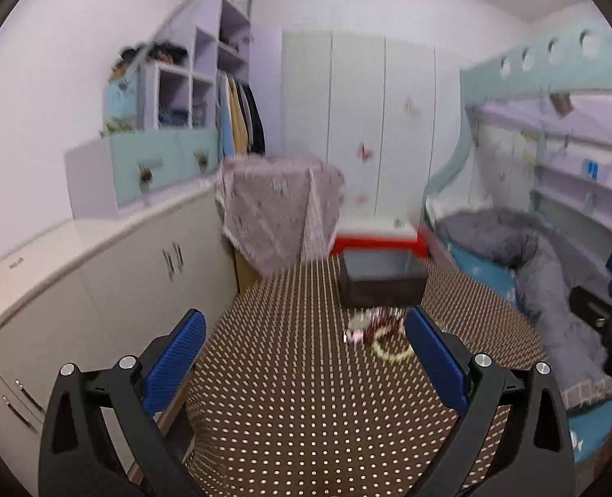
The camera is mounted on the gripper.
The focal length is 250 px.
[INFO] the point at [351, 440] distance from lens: 195 mm.
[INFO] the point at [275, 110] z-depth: 1539 mm.
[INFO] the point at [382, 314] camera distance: 381 mm.
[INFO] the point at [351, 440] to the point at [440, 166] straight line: 1889 mm.
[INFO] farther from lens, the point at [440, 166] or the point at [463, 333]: The point at [440, 166].
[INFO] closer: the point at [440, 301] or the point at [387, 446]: The point at [387, 446].
